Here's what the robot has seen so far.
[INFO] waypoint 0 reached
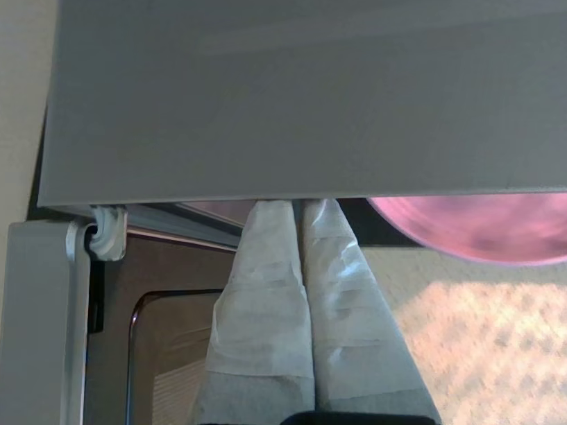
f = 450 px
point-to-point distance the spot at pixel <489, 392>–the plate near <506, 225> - 0.140 m
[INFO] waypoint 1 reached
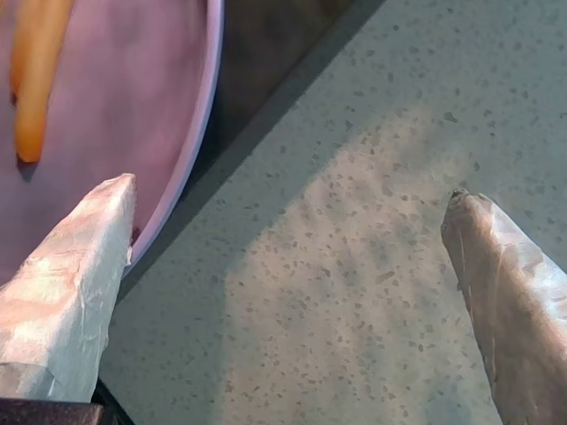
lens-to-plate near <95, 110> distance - 0.147 m
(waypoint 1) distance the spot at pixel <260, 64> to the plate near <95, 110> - 0.058 m
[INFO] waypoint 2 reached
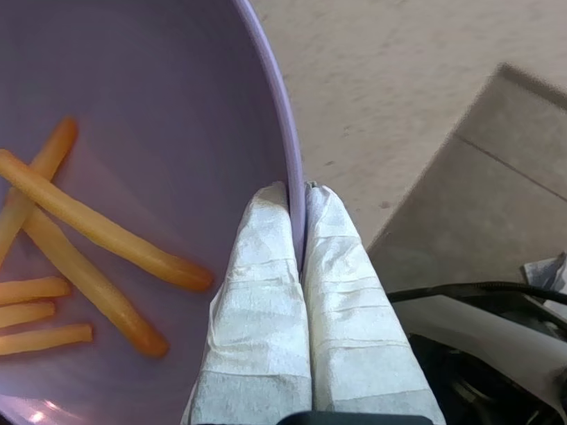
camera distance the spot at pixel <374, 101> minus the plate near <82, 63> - 0.102 m
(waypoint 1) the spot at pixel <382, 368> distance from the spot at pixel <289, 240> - 0.070 m
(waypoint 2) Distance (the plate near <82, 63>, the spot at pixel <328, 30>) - 0.158 m
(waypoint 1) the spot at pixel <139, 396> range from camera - 0.240 m
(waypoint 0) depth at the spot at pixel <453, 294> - 0.354 m
